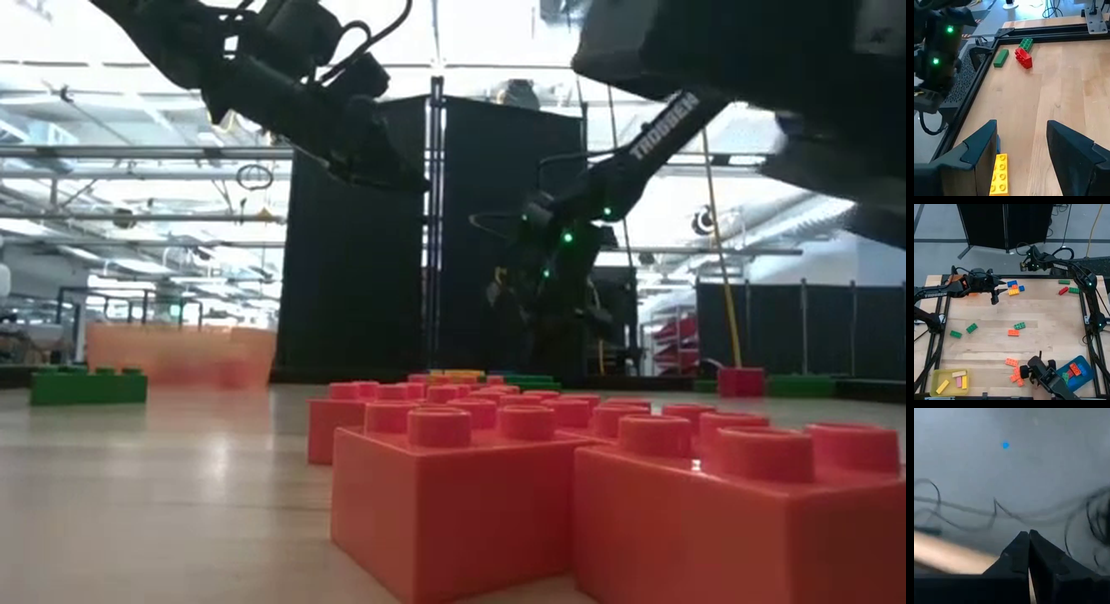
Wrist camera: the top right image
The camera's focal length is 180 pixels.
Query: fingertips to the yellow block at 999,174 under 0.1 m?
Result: no
